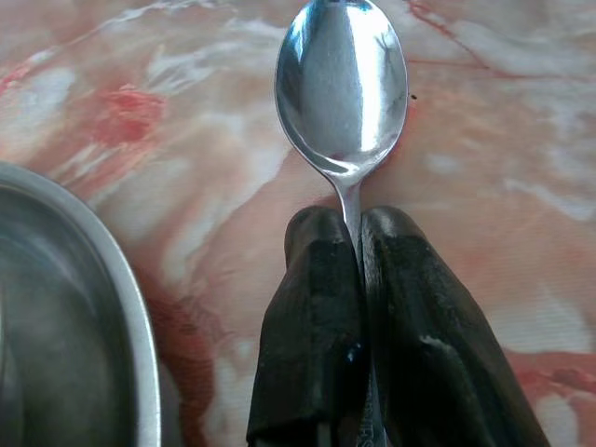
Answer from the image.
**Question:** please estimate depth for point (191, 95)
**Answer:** 18.1 centimetres

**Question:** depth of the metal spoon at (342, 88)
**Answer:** 12.1 centimetres

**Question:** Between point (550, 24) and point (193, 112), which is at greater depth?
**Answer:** point (550, 24)

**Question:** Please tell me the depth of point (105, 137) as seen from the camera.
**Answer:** 16.8 centimetres

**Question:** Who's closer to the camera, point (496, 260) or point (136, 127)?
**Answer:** point (496, 260)

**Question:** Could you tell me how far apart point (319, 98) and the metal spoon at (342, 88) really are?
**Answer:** 0.8 centimetres

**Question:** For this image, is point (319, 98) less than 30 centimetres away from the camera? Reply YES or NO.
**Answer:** YES

